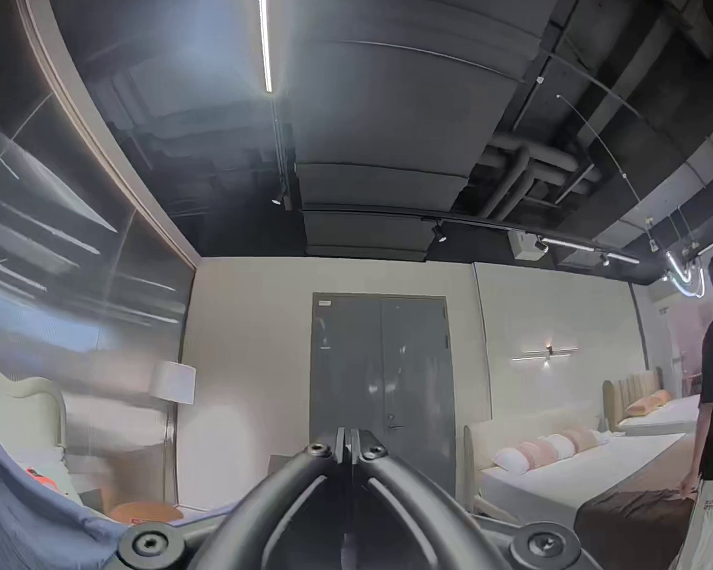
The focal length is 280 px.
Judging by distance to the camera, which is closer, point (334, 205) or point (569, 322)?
point (334, 205)

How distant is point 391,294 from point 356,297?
38.3cm

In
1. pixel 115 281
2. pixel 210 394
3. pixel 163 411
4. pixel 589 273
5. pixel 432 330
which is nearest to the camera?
pixel 115 281

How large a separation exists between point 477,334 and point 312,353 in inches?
70.72

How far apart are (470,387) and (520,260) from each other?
1.929 m

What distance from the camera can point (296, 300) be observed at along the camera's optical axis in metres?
2.852

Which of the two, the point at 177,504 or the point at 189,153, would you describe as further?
the point at 189,153

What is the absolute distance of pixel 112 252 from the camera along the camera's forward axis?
4.931 ft

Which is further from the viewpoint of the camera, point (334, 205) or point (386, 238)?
point (386, 238)

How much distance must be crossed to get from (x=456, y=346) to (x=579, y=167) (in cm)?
270.3

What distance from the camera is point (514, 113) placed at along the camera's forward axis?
233.8cm

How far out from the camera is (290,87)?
130.7 cm

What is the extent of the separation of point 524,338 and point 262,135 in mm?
3595

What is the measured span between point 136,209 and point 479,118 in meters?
2.602

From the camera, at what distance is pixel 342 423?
2.392 meters

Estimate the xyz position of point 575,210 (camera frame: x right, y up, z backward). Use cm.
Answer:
(309.9, 113.8, -308.7)

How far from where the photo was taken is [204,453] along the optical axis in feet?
6.797

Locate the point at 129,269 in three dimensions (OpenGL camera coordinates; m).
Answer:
(-1.782, 0.169, -1.722)

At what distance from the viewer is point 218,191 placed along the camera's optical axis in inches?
129.34

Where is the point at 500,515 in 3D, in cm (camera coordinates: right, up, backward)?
(118.0, -182.5, -150.8)

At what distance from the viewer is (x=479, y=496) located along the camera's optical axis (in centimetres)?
190.4

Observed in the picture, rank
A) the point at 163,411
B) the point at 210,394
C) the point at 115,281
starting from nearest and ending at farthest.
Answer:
the point at 115,281, the point at 163,411, the point at 210,394

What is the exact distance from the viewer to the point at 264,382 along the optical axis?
8.092 ft
